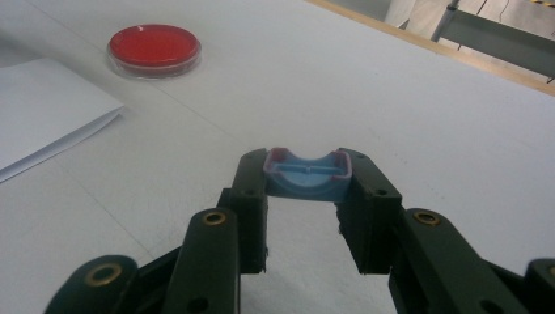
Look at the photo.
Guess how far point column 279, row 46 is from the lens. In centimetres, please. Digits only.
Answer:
31.3
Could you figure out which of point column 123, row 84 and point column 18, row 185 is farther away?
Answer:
point column 123, row 84
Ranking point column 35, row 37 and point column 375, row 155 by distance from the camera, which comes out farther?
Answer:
point column 35, row 37
